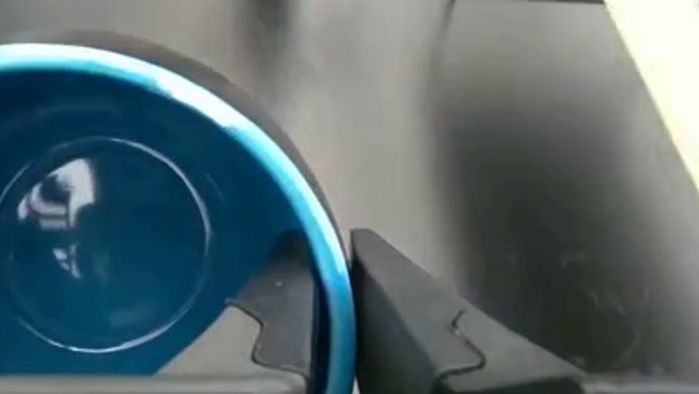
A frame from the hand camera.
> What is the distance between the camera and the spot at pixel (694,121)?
Relative to the camera, the spot at pixel (694,121) sits at a depth of 9.7 inches.
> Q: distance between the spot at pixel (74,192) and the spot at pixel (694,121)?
Going straight from the spot at pixel (74,192) to the spot at pixel (694,121) covers 9.1 inches.
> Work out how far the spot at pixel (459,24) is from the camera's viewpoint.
The camera sees the spot at pixel (459,24) at a depth of 19.2 inches.
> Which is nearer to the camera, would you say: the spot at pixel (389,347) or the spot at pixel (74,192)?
Comparing how far the spot at pixel (389,347) and the spot at pixel (74,192) are from the camera, the nearer is the spot at pixel (389,347).
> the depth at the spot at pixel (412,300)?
In this image, the depth of the spot at pixel (412,300) is roughly 3.2 inches.
